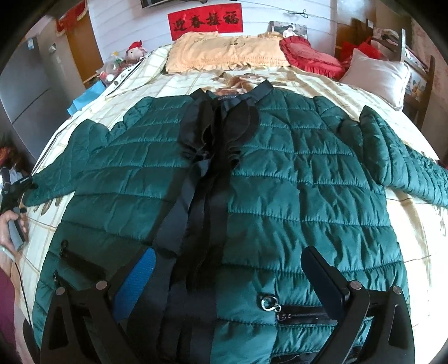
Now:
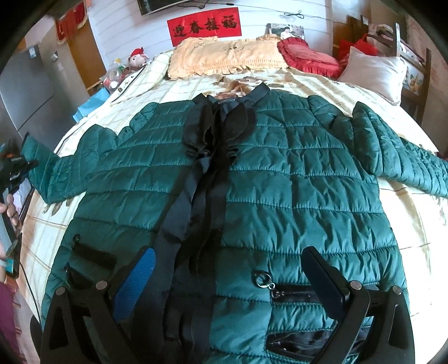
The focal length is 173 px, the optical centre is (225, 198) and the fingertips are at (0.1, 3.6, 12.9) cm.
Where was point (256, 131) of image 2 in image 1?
[259, 131]
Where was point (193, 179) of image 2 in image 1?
[190, 184]
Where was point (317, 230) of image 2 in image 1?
[327, 246]
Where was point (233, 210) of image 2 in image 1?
[235, 222]
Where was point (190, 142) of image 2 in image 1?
[187, 142]
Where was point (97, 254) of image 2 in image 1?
[86, 265]
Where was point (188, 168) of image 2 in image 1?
[184, 170]
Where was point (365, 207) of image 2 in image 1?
[374, 220]
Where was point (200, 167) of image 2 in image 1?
[197, 170]
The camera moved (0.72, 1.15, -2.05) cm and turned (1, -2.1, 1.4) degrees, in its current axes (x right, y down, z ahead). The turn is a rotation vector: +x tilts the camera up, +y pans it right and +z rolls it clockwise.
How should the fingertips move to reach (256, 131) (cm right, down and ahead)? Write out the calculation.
Match in image 1: (259, 131)
Lens distortion: small
Without the rotation = (259, 131) rotated by (-1, 2.1, -1.4) degrees = (264, 133)
Parallax in x = 264 - 256 = 8 px, too small to triangulate
Estimated depth ≈ 24.7 cm
Right of the camera ≈ 4.7 cm
Down from the camera ≈ -10.3 cm
From the fingertips = (right, down, depth) - fingertips = (4.7, -10.3, 24.7) - (0.1, 3.6, 12.9) = (4.6, -13.9, 11.8) cm
Would closing now pinch that exact spot? no
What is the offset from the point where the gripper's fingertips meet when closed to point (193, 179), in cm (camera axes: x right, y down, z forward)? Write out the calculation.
Match in image 1: (190, 184)
Lens distortion: small
Without the rotation = (190, 184) rotated by (-1, 2.1, -1.4) degrees = (196, 188)
Parallax in y = 188 - 179 = 9 px, too small to triangulate
Estimated depth ≈ 18.5 cm
Right of the camera = (x - centre x) × depth / focal length = (193 - 225) × 18.5 / 173 = -3.4 cm
Down from the camera = (y - centre y) × depth / focal length = (179 - 198) × 18.5 / 173 = -2.0 cm
From the fingertips = (right, down, depth) - fingertips = (-3.4, -2.0, 18.5) - (0.1, 3.6, 12.9) = (-3.5, -5.6, 5.6) cm
Would closing now pinch that exact spot? no
